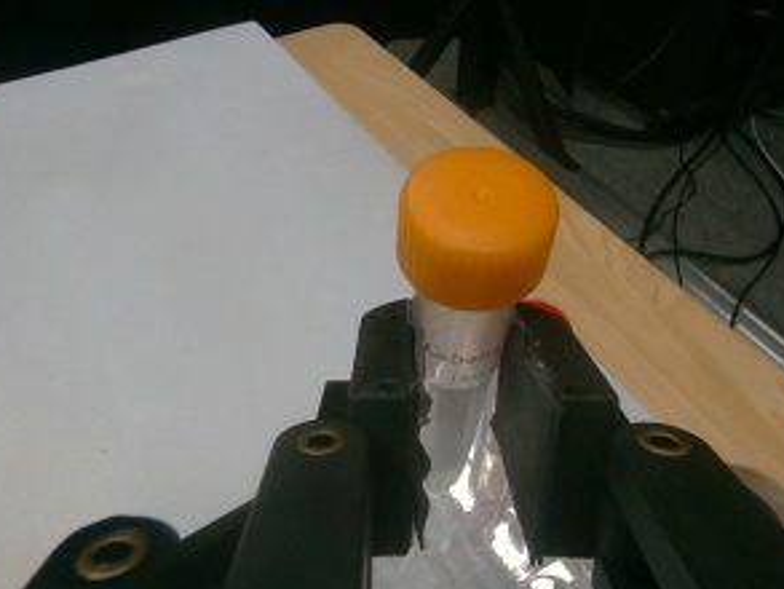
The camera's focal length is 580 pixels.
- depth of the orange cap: 2.5 in
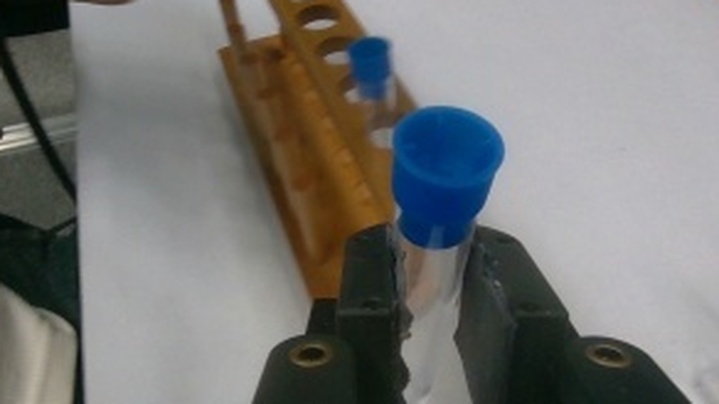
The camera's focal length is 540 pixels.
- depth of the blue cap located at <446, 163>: 2.6 in
